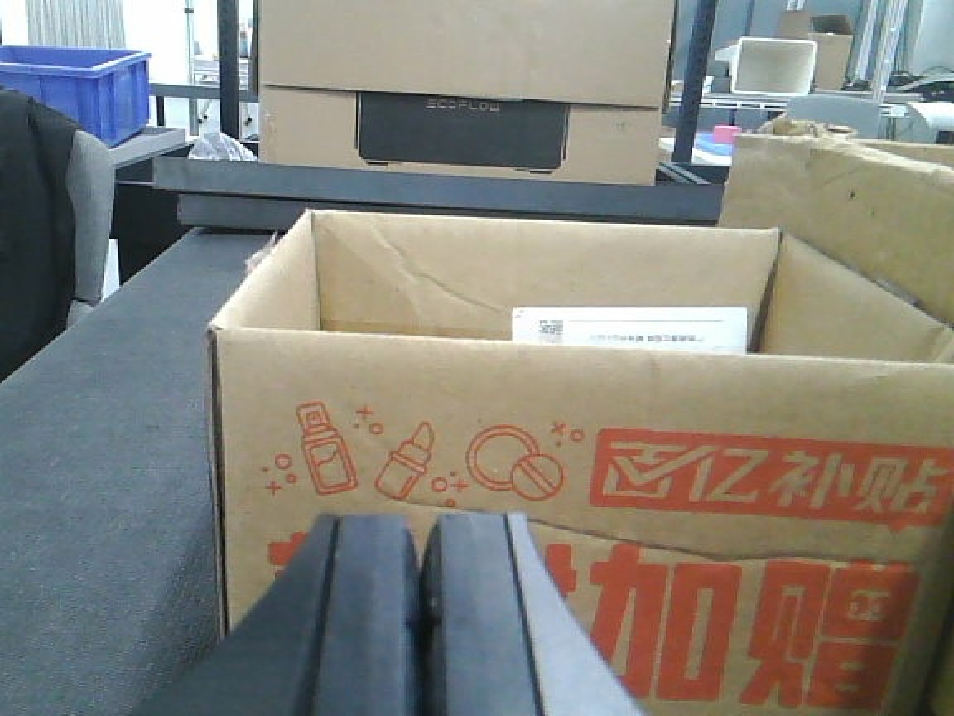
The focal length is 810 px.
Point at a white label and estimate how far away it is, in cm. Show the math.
Pixel: (633, 327)
Edges: (512, 330), (749, 330)
Size in pixels = 749 − 512 = 237 px
Real size ≈ 10.3 cm
Depth = focal length × real size ÷ size in pixels = 810 × 10.3 ÷ 237 = 35.2 cm
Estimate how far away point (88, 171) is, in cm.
109.3
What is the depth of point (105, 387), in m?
0.569
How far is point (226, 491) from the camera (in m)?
0.218
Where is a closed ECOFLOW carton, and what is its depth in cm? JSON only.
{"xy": [466, 73], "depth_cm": 94.1}
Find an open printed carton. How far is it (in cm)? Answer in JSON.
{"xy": [580, 519], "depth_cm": 21.2}
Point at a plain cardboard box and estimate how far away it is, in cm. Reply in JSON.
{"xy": [838, 204], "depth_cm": 32.2}
